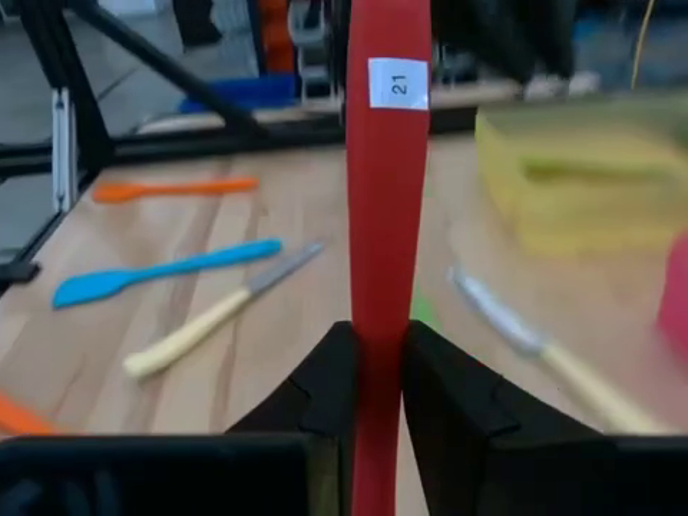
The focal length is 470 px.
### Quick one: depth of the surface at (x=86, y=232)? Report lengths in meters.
The surface at (x=86, y=232) sits about 0.488 m away.

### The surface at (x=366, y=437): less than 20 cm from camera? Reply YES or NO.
YES

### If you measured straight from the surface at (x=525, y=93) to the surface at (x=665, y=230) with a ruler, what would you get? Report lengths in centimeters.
It's about 37.7 cm.

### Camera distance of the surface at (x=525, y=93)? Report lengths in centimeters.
Roughly 69.1 cm from the viewpoint.

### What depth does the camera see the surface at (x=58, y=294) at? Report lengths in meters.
Depth: 0.402 m.

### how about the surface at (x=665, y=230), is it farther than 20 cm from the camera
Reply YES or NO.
YES

